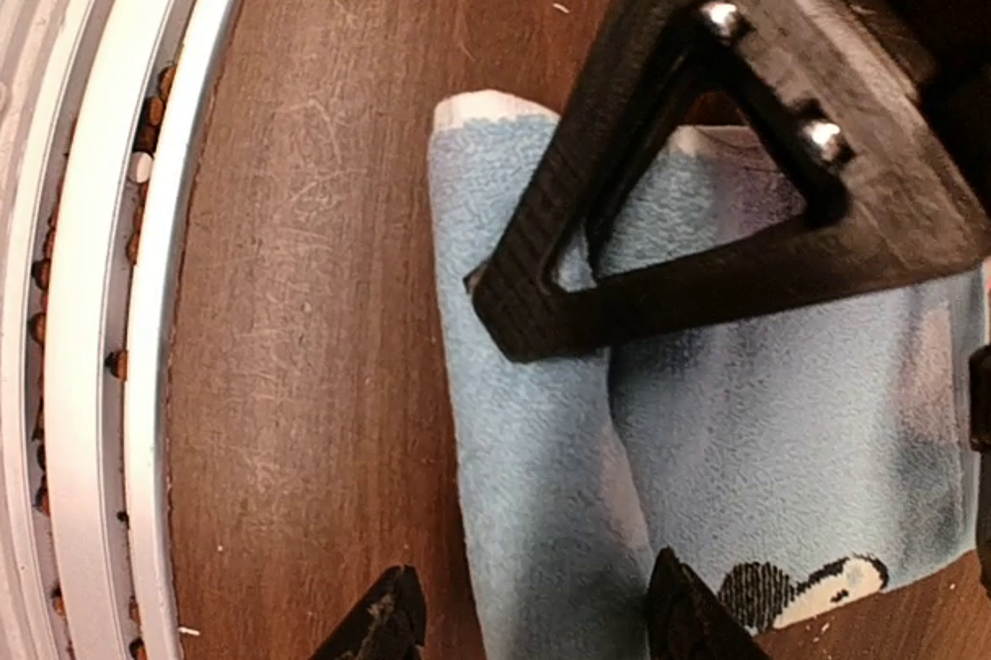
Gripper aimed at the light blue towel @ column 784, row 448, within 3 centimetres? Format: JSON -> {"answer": false}
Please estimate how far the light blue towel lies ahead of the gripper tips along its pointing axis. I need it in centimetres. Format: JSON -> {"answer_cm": 3.8}
